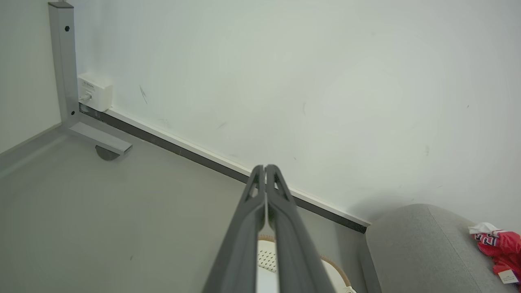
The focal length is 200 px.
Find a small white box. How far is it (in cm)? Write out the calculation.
Location: (95, 88)
Endpoints: (95, 77), (95, 109)
Span in the image = 109 - 77 = 32 px
True span ~ 9.9 cm
Distance from the camera = focal length * true span / span in the image = 200 * 9.9 / 32 = 61.9 cm
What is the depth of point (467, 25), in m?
0.430
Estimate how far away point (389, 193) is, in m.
0.737
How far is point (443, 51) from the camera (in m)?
0.467
